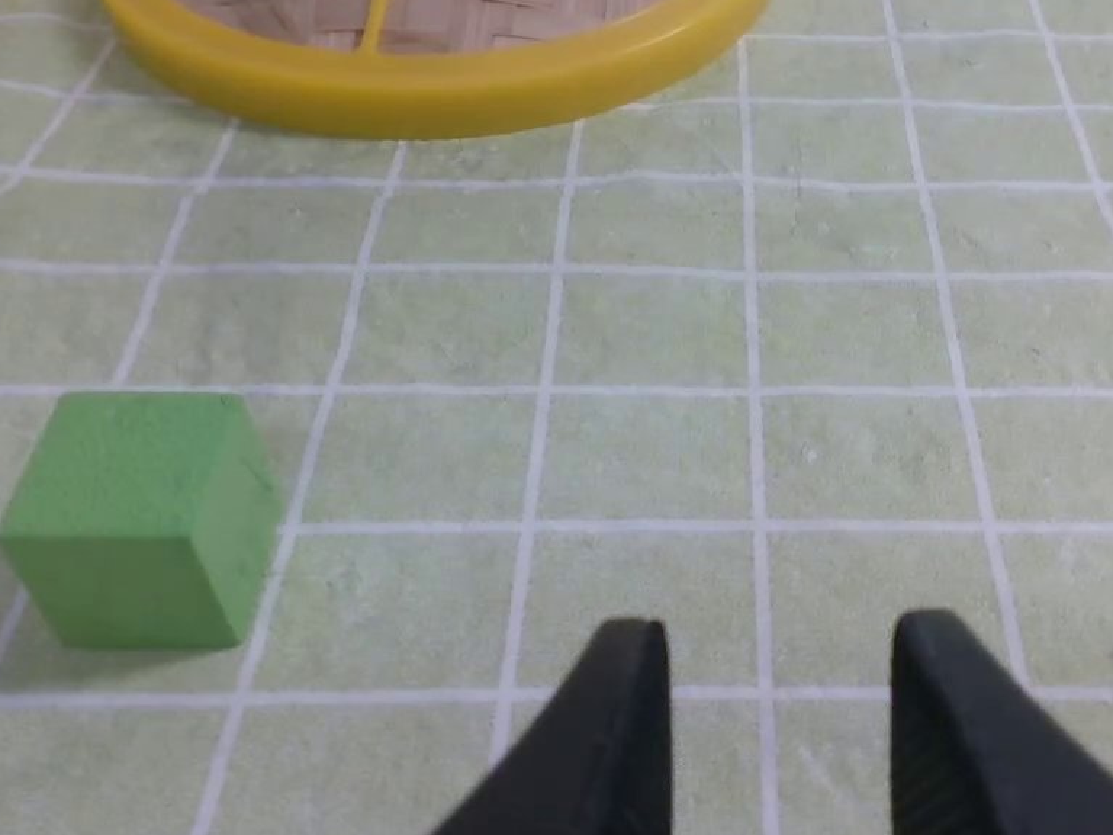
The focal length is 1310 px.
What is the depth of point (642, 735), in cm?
9.4
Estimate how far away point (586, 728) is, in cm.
9.3
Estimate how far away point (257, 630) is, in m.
0.257
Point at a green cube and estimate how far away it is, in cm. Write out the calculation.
Pixel: (138, 524)
Endpoints: (2, 520), (277, 520)
Apparent span = 277 - 2 = 275 px
True span ≈ 5.1 cm
Depth = focal length × true span / apparent span = 1310 × 5.1 / 275 = 24.3 cm
